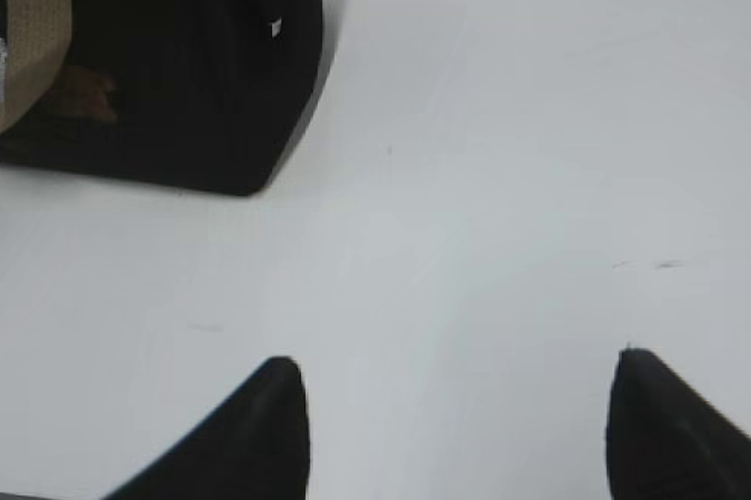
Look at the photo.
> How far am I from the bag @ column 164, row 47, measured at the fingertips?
30.2 centimetres
